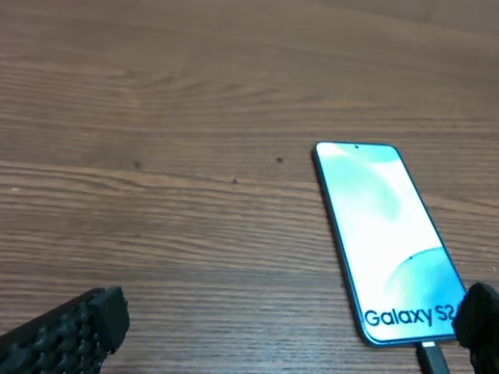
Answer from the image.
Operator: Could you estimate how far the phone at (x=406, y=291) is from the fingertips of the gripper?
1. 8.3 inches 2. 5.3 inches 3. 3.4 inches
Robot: 2
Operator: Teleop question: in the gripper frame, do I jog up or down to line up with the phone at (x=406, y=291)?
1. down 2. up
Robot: 1
